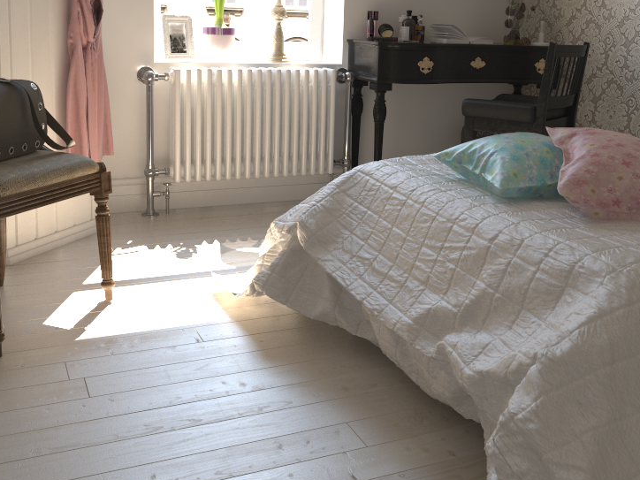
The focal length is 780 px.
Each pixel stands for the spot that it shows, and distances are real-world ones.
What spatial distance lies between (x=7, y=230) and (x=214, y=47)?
52.5 inches

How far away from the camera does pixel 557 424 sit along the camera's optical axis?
1.23 metres

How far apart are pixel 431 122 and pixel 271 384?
97.9 inches

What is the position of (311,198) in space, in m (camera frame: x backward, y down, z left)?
(-2.37, -0.13, 0.03)

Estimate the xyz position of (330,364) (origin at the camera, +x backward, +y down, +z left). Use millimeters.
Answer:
(-2163, 333, -29)

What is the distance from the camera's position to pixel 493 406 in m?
1.47

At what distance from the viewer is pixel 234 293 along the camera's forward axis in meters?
2.48

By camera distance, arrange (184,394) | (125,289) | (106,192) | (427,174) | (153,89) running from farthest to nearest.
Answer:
(153,89) → (125,289) → (106,192) → (427,174) → (184,394)

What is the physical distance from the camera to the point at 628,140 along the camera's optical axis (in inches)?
70.3

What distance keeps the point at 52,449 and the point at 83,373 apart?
0.36 meters

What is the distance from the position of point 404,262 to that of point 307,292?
1.41 feet

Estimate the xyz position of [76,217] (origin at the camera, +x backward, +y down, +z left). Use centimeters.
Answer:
(-323, -9, 99)

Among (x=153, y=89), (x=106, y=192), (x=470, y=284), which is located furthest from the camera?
(x=153, y=89)

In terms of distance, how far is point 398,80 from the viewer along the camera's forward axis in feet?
11.9

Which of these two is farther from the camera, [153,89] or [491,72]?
[491,72]

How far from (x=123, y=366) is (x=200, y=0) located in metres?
2.25

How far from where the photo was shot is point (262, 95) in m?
3.68

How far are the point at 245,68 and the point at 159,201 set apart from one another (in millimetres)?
749

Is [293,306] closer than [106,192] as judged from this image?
Yes

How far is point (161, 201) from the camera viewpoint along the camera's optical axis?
12.2 feet

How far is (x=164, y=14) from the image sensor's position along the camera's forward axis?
3.55 meters

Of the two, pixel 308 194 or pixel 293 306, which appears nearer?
pixel 293 306

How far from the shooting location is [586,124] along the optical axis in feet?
12.8
